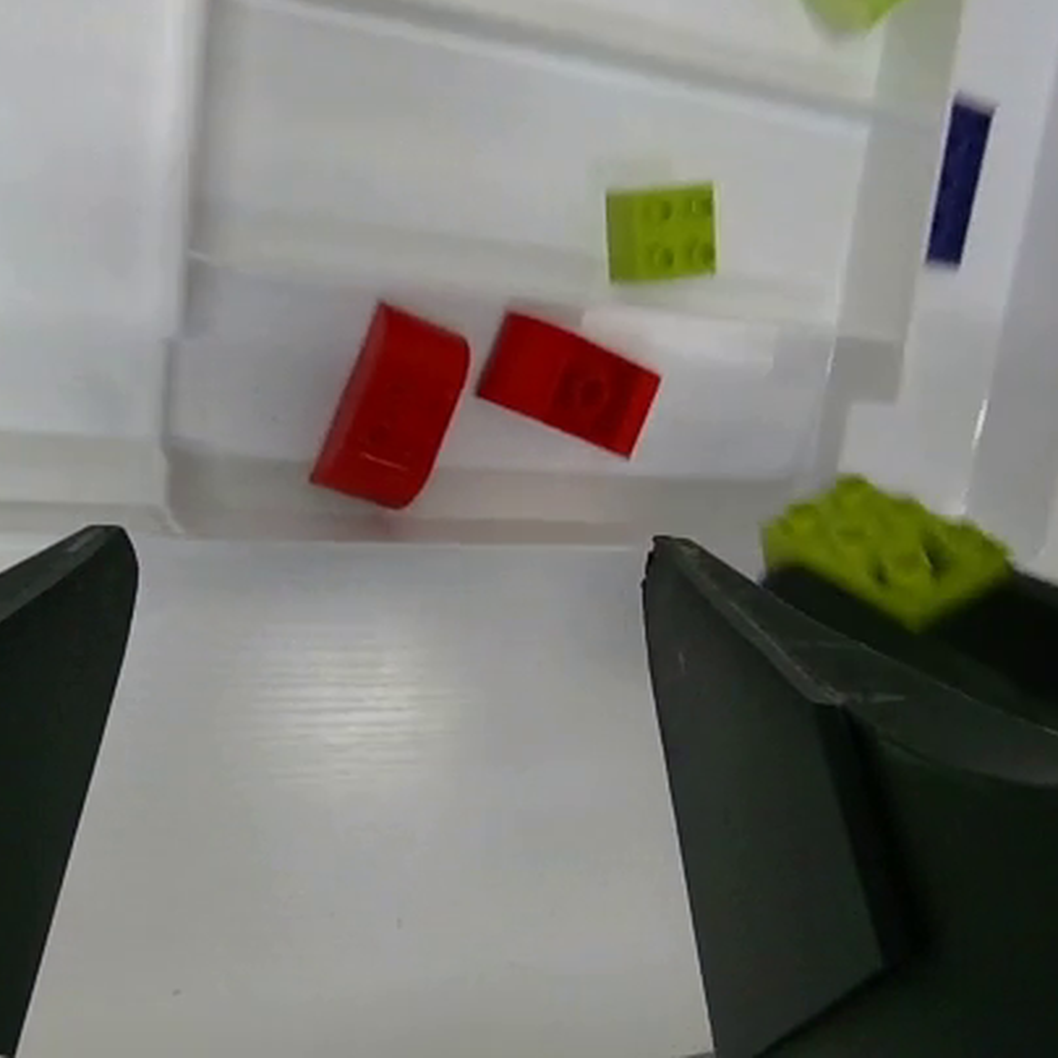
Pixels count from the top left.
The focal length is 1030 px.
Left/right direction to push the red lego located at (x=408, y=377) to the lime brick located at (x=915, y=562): right.
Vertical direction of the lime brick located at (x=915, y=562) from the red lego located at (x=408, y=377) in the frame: down
